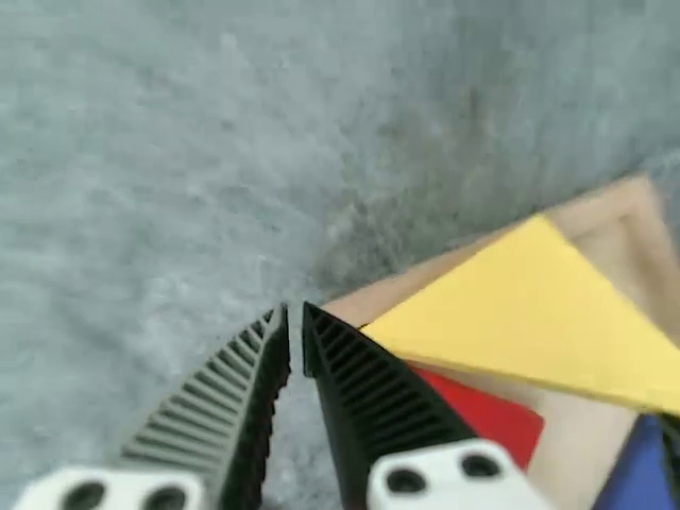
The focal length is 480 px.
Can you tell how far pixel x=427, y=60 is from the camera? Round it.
Somewhere near 16 cm.
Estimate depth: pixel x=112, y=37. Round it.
Looks like 15 cm.
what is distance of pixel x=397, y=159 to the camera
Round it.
16 cm, roughly.
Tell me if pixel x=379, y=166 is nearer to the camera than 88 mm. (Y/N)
N
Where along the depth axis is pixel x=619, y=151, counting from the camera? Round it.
Somewhere near 17 cm.
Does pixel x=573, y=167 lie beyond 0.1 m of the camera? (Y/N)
Y
